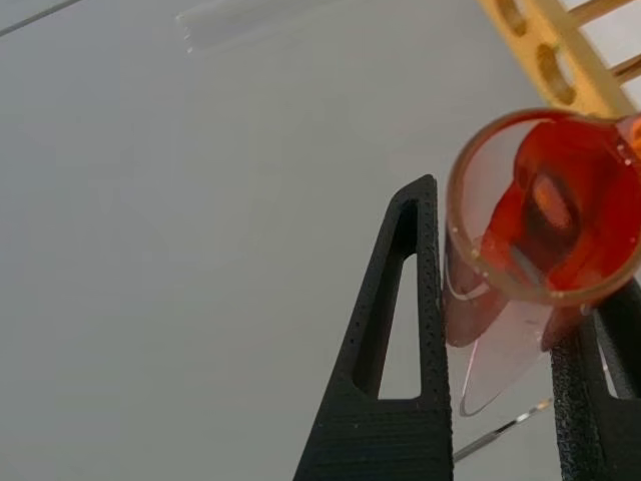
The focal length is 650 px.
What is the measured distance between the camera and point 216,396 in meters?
0.419

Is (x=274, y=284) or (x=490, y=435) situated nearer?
(x=490, y=435)

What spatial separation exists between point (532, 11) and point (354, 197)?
24.5cm

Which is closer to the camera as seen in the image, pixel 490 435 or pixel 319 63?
pixel 490 435

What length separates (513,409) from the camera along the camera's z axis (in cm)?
38.2

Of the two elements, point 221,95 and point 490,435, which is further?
point 221,95

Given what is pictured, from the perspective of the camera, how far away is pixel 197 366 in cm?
42.6

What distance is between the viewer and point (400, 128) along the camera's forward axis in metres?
0.444

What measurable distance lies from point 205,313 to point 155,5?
232mm

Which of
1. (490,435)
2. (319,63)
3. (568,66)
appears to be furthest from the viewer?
(319,63)

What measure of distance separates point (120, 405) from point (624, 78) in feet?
1.141

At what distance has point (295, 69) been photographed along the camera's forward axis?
0.467 metres

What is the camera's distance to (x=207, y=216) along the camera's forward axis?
45.0 cm

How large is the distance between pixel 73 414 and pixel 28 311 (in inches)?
2.91

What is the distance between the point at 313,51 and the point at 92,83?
158 millimetres

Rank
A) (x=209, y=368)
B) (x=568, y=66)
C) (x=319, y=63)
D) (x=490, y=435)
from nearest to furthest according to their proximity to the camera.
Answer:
1. (x=568, y=66)
2. (x=490, y=435)
3. (x=209, y=368)
4. (x=319, y=63)

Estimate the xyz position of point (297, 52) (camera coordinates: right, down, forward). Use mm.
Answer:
(-14, -135, 471)

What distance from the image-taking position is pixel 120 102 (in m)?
0.480

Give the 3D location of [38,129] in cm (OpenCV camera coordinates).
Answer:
(-19.1, -7.7, 48.4)

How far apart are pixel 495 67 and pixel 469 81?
2.2 centimetres

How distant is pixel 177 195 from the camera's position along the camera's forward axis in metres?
0.457

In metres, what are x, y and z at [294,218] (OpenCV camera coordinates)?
(-0.015, -0.015, 0.439)

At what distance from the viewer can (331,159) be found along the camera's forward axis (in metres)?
0.446
